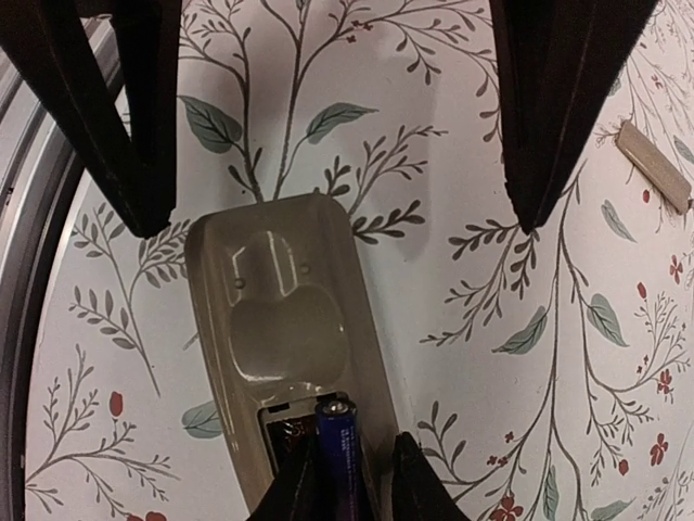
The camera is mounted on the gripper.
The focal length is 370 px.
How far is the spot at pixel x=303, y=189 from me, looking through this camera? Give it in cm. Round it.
around 12 centimeters
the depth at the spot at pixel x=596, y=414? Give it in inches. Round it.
around 5 inches
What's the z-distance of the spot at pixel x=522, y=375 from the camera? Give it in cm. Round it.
around 12 centimeters
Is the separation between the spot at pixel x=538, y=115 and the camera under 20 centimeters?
yes
